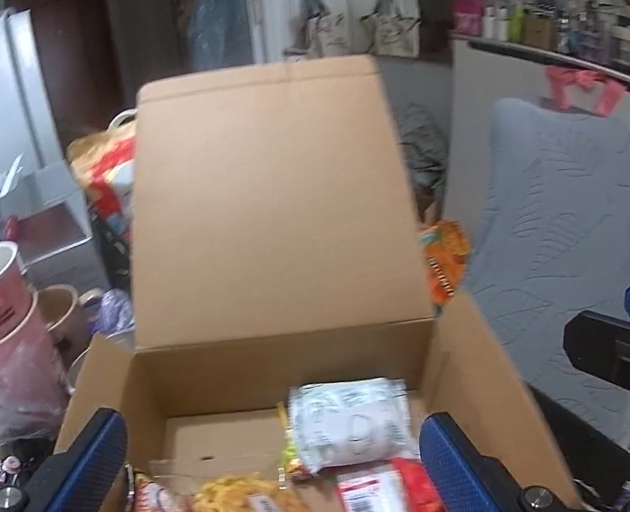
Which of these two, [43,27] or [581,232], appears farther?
[43,27]

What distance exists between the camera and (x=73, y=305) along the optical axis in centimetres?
34.3

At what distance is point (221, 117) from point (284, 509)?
30.8cm

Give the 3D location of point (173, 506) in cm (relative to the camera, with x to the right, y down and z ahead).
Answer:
(-8.2, 14.8, 19.5)

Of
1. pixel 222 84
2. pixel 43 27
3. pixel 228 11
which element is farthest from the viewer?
pixel 43 27

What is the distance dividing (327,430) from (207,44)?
1.980 meters

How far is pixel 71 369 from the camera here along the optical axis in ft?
1.000

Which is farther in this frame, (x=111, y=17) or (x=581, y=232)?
(x=111, y=17)

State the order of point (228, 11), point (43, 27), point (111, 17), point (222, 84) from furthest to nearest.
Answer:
point (111, 17) > point (43, 27) > point (228, 11) > point (222, 84)

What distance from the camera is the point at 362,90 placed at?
13.59 inches

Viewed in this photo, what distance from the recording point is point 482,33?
1327 millimetres

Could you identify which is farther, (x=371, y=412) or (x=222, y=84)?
(x=222, y=84)

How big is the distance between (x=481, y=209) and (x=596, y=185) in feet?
3.560

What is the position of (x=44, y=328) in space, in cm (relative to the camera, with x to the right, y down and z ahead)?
(-21.9, 5.4, 27.0)

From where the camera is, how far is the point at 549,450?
0.536 feet

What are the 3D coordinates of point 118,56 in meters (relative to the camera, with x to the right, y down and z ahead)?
(-1.645, -1.811, 2.926)

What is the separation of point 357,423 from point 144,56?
10.830 feet

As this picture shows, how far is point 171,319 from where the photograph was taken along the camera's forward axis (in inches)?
11.06

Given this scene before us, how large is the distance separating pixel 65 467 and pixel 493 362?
230mm

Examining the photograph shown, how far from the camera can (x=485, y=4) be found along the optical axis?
4.223 feet

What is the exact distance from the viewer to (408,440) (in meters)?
0.253

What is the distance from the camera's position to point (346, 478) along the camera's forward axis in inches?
10.24

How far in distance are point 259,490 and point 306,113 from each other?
295 mm
